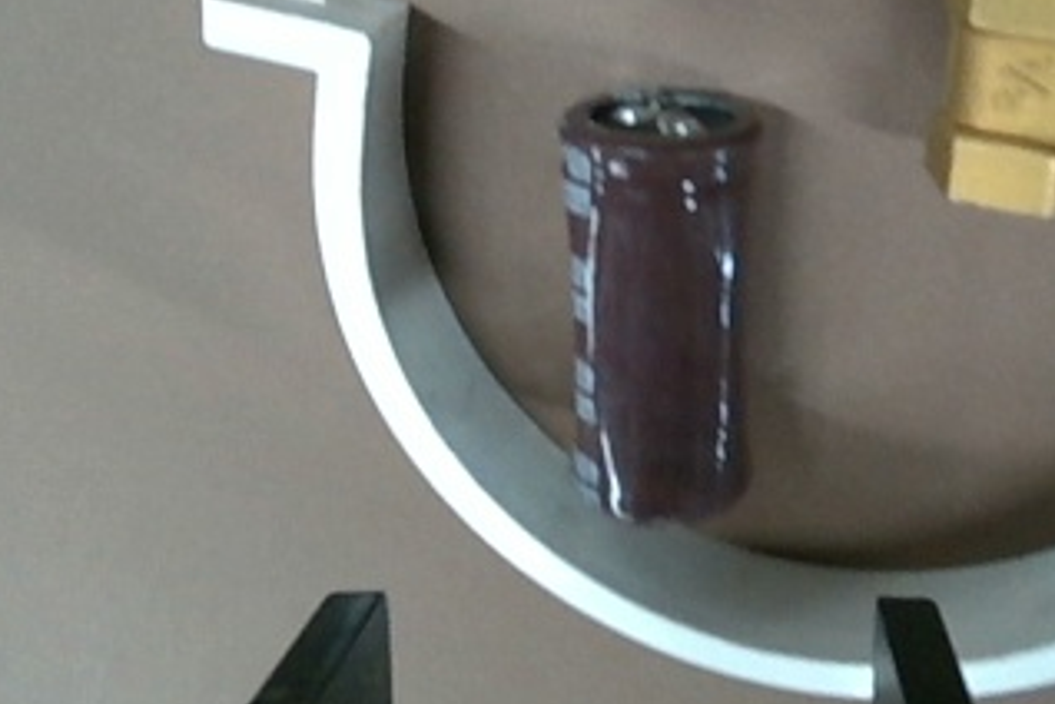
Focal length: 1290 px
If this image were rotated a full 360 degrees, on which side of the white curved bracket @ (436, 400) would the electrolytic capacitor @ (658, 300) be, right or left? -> right
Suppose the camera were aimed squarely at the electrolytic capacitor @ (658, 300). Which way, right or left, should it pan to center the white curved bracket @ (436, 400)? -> left
